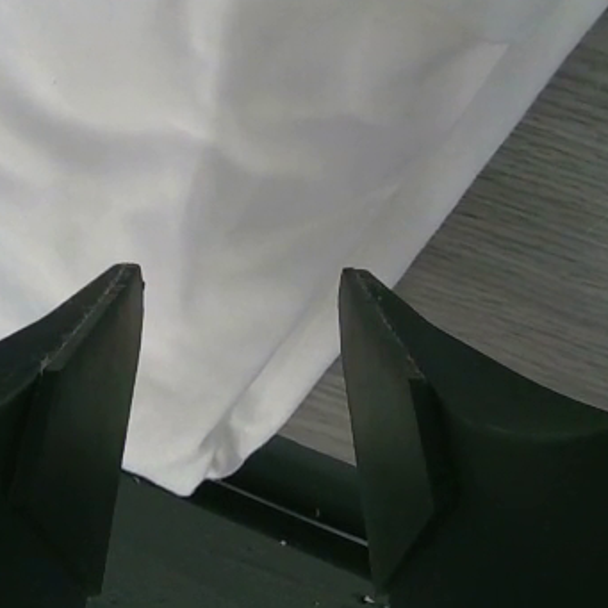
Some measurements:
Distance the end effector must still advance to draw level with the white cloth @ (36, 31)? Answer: 6.3 cm more.
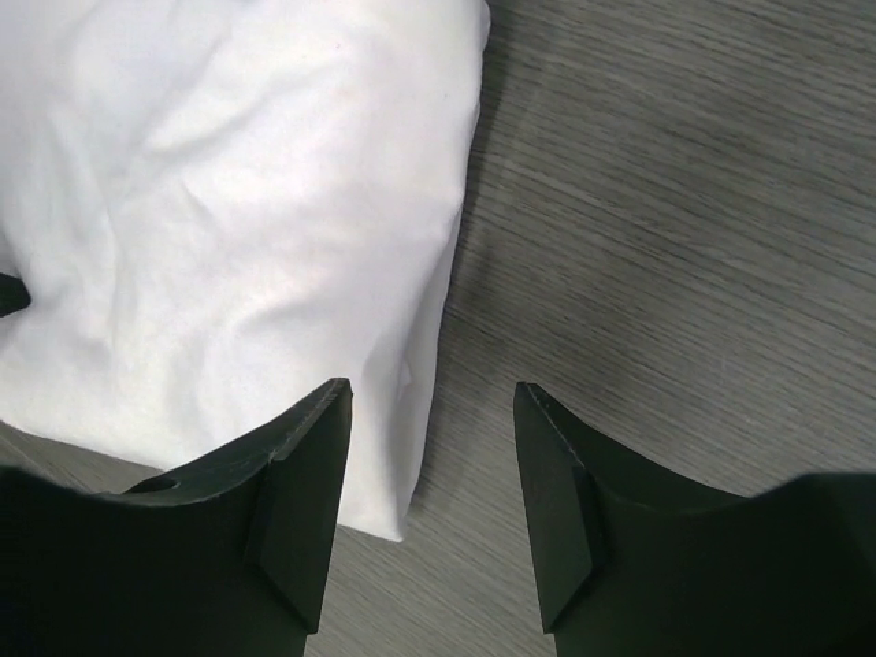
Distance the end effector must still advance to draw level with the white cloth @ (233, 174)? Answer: 7.4 cm more.
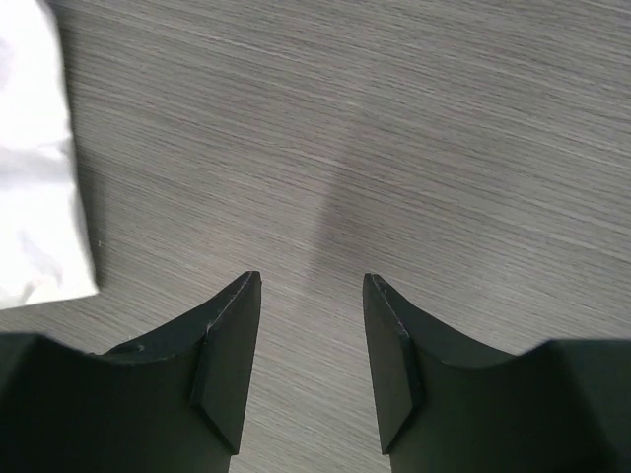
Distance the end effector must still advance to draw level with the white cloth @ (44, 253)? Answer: 6.8 cm more.
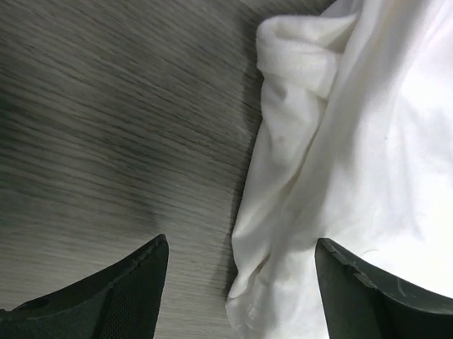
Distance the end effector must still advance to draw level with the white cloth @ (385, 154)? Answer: 2.5 cm more.
